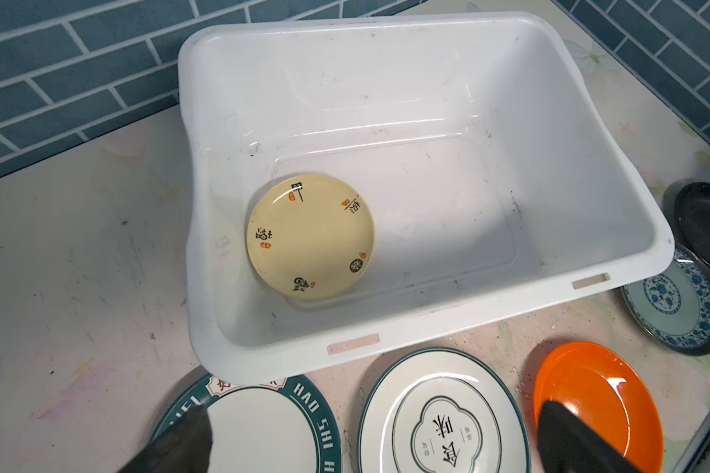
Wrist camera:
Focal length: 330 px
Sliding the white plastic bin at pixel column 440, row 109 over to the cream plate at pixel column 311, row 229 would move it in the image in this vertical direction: down.
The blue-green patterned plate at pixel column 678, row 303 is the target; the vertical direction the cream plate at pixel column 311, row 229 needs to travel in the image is down.
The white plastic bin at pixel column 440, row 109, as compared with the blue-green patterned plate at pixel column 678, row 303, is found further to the left in the image.
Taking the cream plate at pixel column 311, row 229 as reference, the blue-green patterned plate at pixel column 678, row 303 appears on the right side in the photo.
